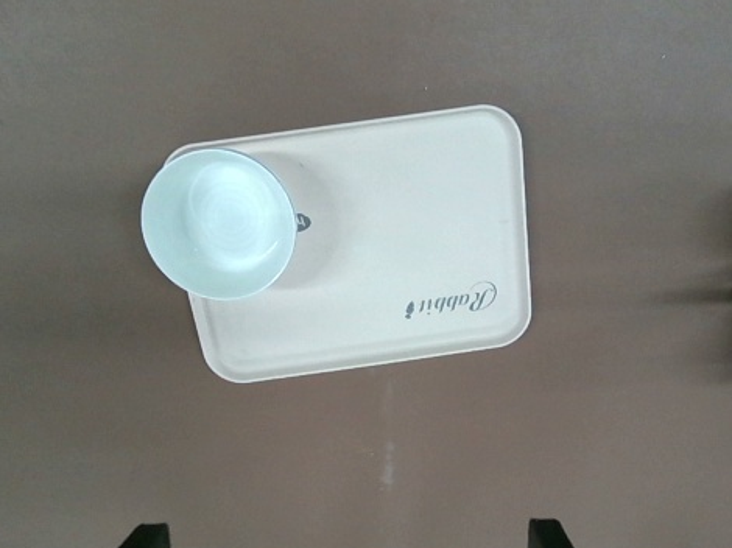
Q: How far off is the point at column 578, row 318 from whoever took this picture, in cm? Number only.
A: 56.8
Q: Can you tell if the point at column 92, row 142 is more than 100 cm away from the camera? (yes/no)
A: No
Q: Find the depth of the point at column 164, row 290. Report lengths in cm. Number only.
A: 55.2
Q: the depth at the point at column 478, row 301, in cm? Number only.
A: 56.0
